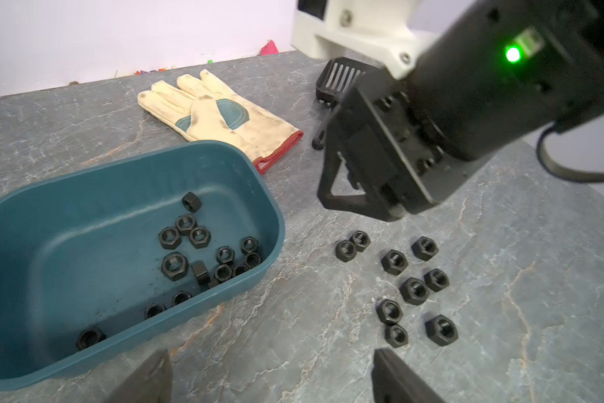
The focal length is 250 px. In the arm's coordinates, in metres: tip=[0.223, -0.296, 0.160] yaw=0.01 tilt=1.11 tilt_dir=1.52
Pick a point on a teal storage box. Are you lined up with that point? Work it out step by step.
Teal storage box: at (61, 253)
Where the gripper would land, going straight down: (250, 393)
Gap right in the picture ≈ -0.202 m
Gap up in the picture ≈ 0.115 m
Picture right, in the arm's axes = (cos(yaw), sin(yaw)) = (cos(0.01), sin(0.01)) = (1.000, 0.010)
Picture up, in the arm's axes = (-sin(yaw), cos(yaw)) = (-0.010, 1.000)
Move = gap right × picture right + gap up × picture up = -0.202 × (1.000, 0.010) + 0.115 × (-0.010, 1.000) = (-0.203, 0.113) m
Target = tip + move = (0.223, -0.296) + (-0.203, 0.113) = (0.020, -0.183) m
Distance to move = √((-0.203)² + 0.113²) = 0.232 m
Lined up (within 0.02 m)? 0.232 ≥ 0.02, so no
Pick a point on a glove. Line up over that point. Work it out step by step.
Glove: at (202, 109)
Where the gripper would land, going straight down: (250, 393)
Gap right in the picture ≈ -0.087 m
Gap up in the picture ≈ 0.343 m
Picture right, in the arm's axes = (cos(yaw), sin(yaw)) = (cos(0.01), sin(0.01)) = (1.000, 0.010)
Picture up, in the arm's axes = (-sin(yaw), cos(yaw)) = (-0.010, 1.000)
Move = gap right × picture right + gap up × picture up = -0.087 × (1.000, 0.010) + 0.343 × (-0.010, 1.000) = (-0.090, 0.342) m
Target = tip + move = (0.223, -0.296) + (-0.090, 0.342) = (0.133, 0.046) m
Distance to move = √((-0.090)² + 0.342²) = 0.354 m
Lined up before moving (within 0.02 m)? 0.354 ≥ 0.02, so no
